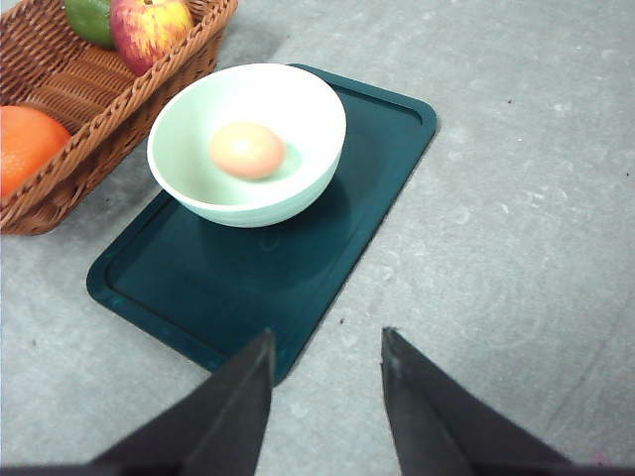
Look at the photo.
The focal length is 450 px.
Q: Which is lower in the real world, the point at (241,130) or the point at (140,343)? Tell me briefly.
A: It's the point at (140,343).
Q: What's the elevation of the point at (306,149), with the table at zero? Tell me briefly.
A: Its height is 0.9 inches.
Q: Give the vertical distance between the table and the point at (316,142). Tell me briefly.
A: It's 1.2 inches up.
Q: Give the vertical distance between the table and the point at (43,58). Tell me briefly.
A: It's 0.9 inches up.
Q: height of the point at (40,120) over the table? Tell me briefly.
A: Its height is 2.3 inches.
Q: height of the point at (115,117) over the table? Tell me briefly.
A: Its height is 2.3 inches.
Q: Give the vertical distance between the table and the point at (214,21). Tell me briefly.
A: It's 2.3 inches up.
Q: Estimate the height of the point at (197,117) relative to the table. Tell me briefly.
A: It's 2.0 inches up.
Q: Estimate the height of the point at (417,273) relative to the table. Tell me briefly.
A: It's 0.0 inches up.
